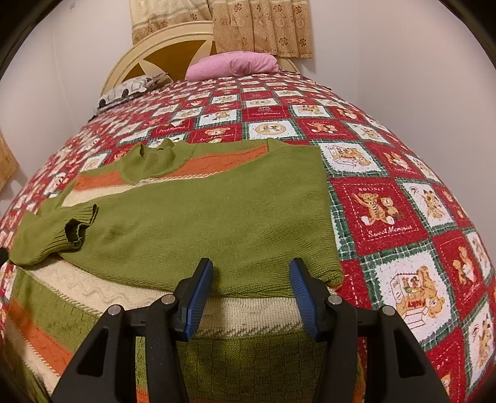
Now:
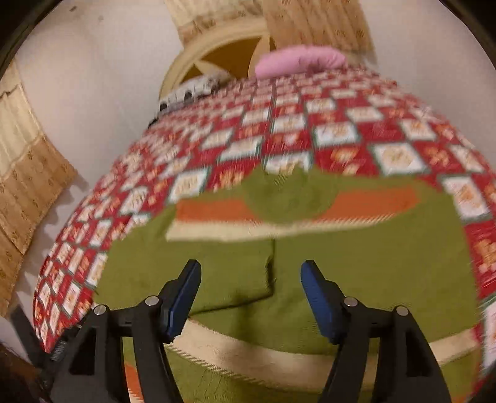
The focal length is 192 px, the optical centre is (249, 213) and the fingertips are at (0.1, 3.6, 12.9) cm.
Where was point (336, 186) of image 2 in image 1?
[192, 150]
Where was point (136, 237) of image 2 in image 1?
[45, 208]
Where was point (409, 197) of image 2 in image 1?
[259, 153]
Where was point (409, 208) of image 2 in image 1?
[253, 160]
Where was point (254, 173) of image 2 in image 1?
[133, 149]
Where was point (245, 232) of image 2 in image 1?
[111, 191]
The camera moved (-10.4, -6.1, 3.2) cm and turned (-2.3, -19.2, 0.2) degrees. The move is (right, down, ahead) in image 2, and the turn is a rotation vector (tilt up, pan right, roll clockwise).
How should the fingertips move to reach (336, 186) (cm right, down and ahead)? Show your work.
Same point in image 1: (192, 150)
Lens distortion: too large to triangulate
Depth by eye ≈ 22.1 cm
Right of the camera ≈ 10.8 cm
Down from the camera ≈ -3.5 cm
Offset = (right, down, depth) − fingertips = (10.8, -3.5, 22.1) − (0.1, 3.6, 12.9) = (10.7, -7.1, 9.2) cm
If I closed now, would that point be between the fingertips? no
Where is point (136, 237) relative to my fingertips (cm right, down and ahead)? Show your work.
Same point in image 1: (45, 208)
Lens distortion: too large to triangulate
Depth by eye ≈ 28.4 cm
Right of the camera ≈ -19.3 cm
Down from the camera ≈ 4.1 cm
Offset = (right, down, depth) − fingertips = (-19.3, 4.1, 28.4) − (0.1, 3.6, 12.9) = (-19.4, 0.5, 15.5) cm
If I closed now, would that point be between the fingertips? no
